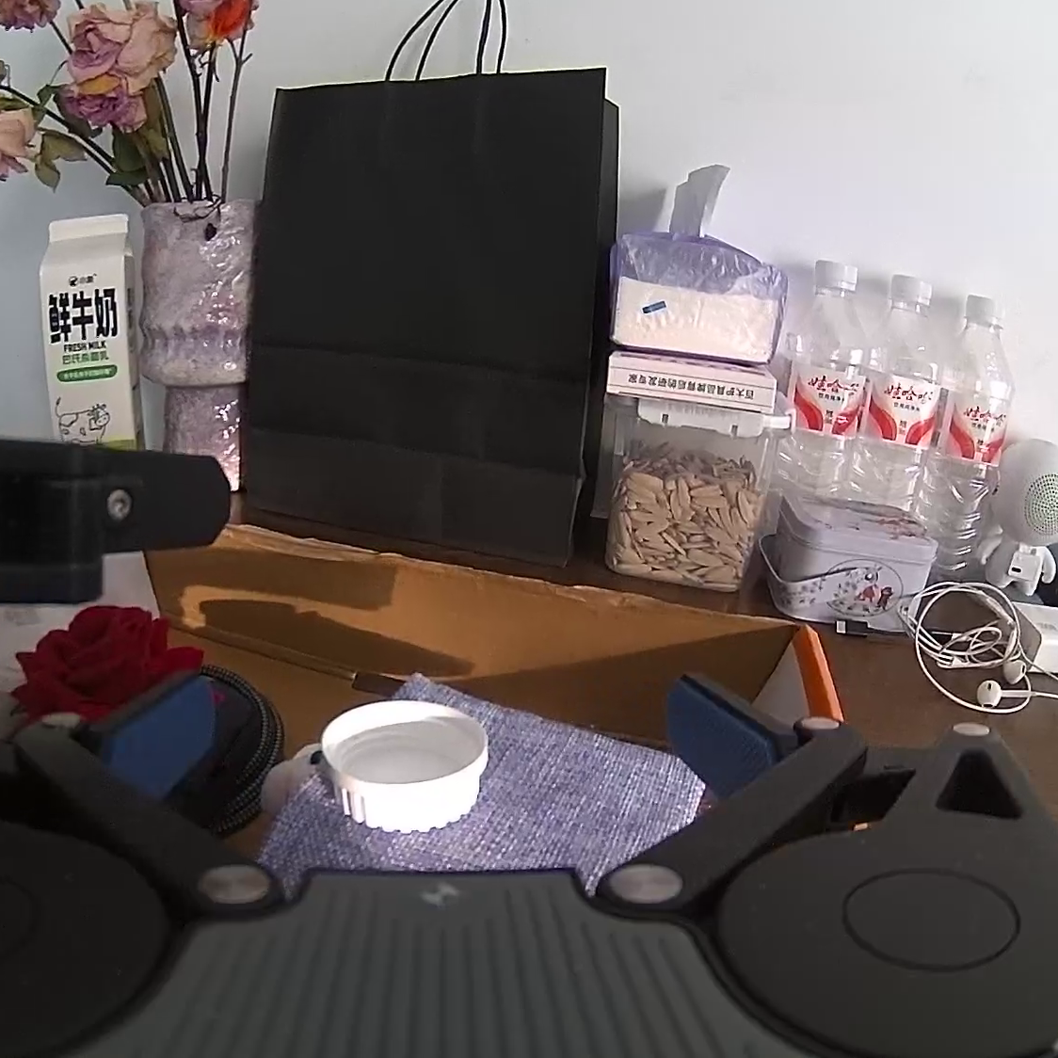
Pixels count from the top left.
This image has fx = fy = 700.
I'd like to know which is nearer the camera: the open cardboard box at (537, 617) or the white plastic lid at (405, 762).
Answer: The white plastic lid
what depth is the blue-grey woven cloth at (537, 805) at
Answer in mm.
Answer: Approximately 163 mm
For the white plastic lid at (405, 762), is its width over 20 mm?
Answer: Yes
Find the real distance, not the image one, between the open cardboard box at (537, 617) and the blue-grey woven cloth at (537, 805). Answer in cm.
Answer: Approximately 12.7 cm
